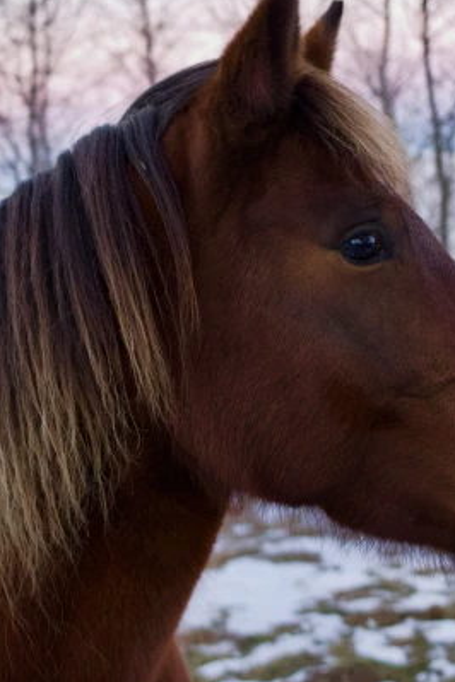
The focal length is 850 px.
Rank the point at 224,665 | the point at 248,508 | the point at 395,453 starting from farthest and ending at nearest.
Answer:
the point at 224,665, the point at 248,508, the point at 395,453

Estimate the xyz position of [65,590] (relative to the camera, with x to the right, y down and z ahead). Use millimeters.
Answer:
(-298, 462, 1557)

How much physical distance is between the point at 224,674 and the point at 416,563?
13.3 feet

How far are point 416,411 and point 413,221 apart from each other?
0.35m

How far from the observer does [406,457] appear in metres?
1.49

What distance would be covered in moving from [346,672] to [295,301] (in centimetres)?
426

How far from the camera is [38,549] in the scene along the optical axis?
1.50m

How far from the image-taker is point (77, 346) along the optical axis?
151 cm

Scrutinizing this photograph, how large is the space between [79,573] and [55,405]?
0.32 metres

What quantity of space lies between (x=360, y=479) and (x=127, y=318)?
51cm

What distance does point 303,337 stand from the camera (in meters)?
1.48

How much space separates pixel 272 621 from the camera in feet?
20.4

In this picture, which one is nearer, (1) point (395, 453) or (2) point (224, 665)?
(1) point (395, 453)

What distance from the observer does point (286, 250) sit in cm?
150

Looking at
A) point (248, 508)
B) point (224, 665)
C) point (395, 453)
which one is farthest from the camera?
point (224, 665)

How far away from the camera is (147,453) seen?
1569mm

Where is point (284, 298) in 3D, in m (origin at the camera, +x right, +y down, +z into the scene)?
(0.10, -0.07, 1.49)

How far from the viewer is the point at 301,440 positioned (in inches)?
59.4

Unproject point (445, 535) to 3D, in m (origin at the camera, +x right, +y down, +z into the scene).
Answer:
(0.40, 0.36, 1.51)

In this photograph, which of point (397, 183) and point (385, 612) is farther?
point (385, 612)

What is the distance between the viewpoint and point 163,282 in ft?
5.04

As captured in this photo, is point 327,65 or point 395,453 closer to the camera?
point 395,453

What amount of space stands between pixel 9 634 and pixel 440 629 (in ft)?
15.7
